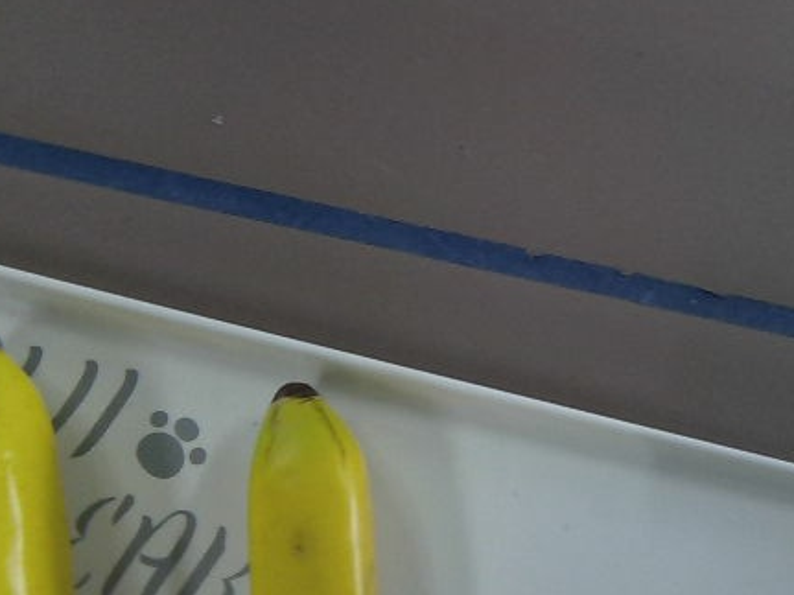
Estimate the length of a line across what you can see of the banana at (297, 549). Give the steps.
Actual size ≈ 3.3 cm
Opposite edges: (249, 551), (372, 547)
Apparent size = sqrt((372 - 249)^2 + (551 - 547)^2) = 123 px
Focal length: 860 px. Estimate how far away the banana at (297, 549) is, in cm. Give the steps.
Distance = focal length * actual size / apparent size = 860 * 3.3 / 123 = 23.1 cm
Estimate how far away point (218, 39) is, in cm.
28.1
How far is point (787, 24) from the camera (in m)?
0.310
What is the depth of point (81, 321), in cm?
25.7
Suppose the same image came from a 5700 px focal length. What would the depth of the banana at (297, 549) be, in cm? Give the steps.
Distance = focal length * actual size / apparent size = 5700 * 3.3 / 123 = 152.9 cm
